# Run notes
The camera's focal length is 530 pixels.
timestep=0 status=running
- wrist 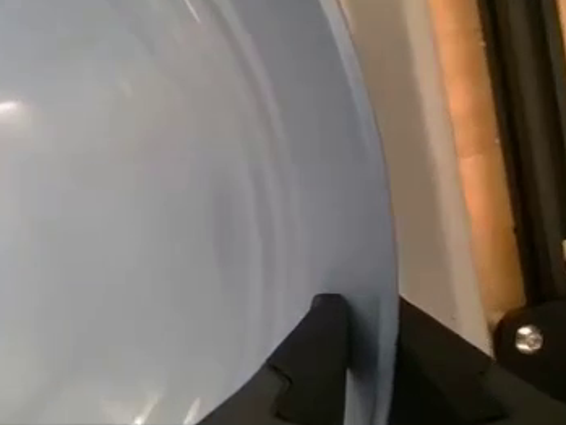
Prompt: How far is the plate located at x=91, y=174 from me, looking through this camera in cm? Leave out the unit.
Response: 14.9

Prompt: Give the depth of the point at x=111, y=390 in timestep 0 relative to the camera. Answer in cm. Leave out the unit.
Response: 14.5

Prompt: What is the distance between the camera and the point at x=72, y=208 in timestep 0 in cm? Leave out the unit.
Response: 15.0

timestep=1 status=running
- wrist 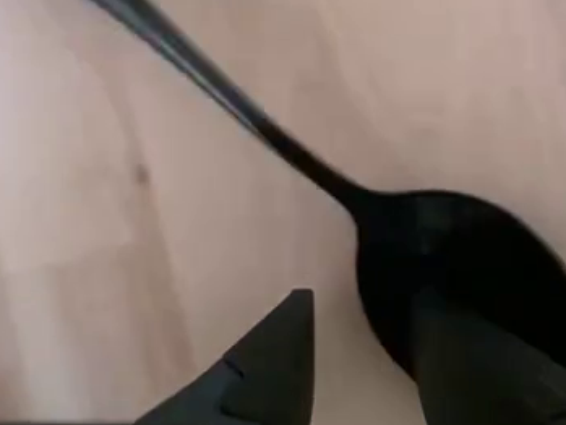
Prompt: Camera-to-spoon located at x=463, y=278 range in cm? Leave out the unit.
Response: 9.3

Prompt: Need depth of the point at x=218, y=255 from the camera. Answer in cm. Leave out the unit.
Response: 10.9

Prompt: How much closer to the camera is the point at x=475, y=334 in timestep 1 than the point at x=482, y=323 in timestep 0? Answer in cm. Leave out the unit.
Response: 7.9

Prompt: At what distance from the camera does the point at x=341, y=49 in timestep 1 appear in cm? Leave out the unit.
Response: 9.8

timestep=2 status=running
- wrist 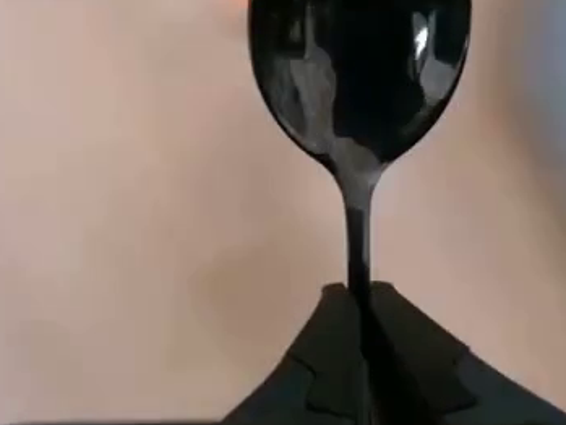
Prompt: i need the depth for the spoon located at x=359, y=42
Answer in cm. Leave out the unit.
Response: 8.2

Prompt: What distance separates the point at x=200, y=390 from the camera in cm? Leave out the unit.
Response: 15.5

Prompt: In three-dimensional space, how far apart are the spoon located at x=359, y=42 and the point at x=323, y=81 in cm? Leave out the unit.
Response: 0.8

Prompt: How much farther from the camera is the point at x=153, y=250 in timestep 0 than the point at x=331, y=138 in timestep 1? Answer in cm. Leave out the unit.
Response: 4.6

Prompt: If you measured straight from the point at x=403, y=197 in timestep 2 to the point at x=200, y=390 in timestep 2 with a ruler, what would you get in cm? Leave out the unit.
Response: 8.2

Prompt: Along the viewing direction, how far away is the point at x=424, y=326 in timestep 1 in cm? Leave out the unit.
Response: 8.9

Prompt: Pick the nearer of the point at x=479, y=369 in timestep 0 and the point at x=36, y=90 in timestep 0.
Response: point at x=479, y=369 in timestep 0

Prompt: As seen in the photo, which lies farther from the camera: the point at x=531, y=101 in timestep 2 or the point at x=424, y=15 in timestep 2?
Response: point at x=531, y=101 in timestep 2

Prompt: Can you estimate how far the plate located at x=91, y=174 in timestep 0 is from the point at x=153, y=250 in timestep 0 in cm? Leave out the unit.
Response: 2.8

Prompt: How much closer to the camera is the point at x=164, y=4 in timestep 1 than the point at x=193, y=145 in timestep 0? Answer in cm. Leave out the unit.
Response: 3.1

